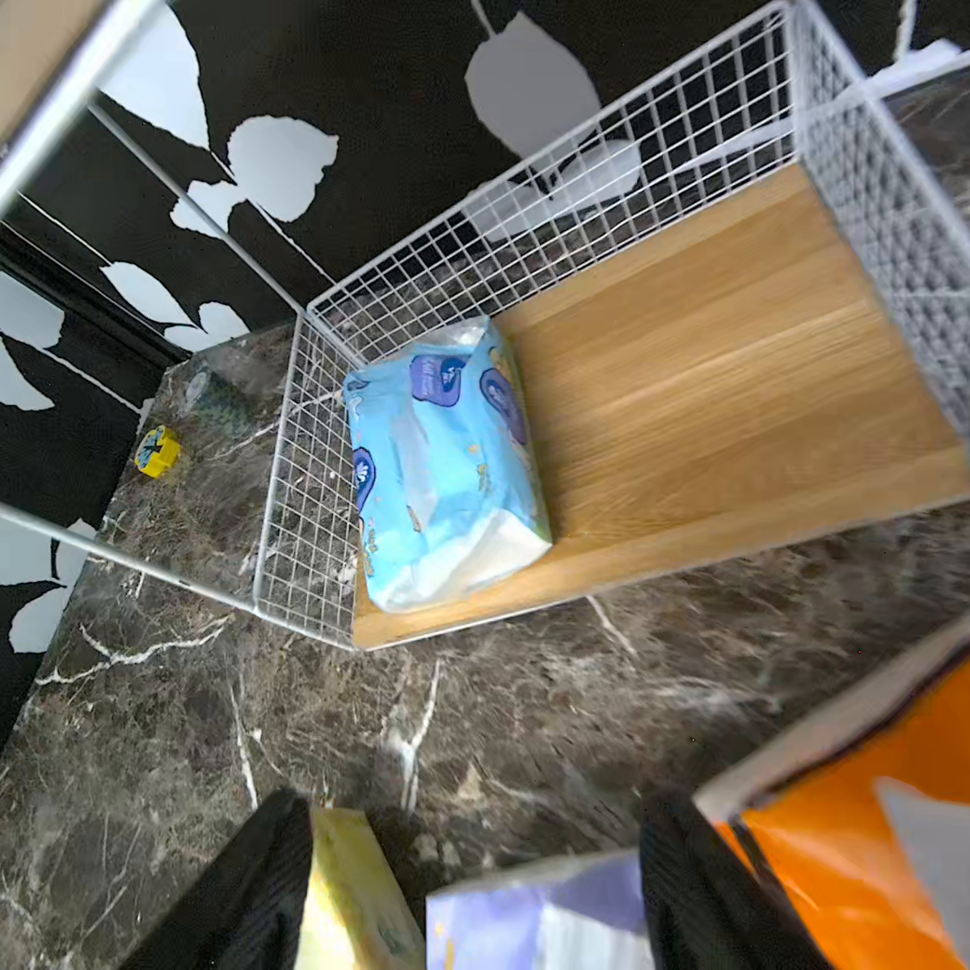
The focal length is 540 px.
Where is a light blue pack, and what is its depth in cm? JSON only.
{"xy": [451, 507], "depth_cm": 25.4}
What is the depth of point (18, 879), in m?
0.418
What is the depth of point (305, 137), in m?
0.393
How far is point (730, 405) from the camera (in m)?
0.250
